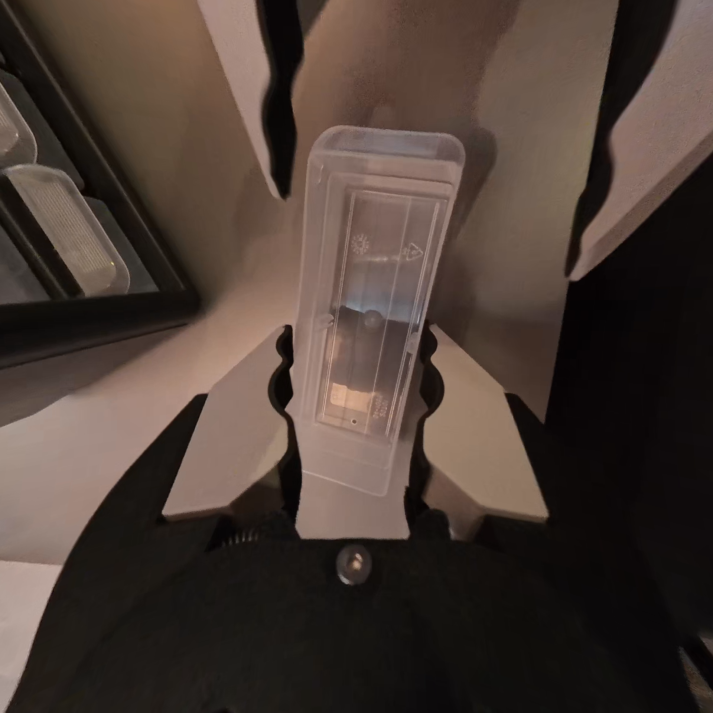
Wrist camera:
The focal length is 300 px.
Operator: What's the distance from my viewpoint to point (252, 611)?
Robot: About 1.7 inches
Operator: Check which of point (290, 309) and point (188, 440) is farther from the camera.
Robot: Point (290, 309)
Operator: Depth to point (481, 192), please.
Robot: About 5.4 inches
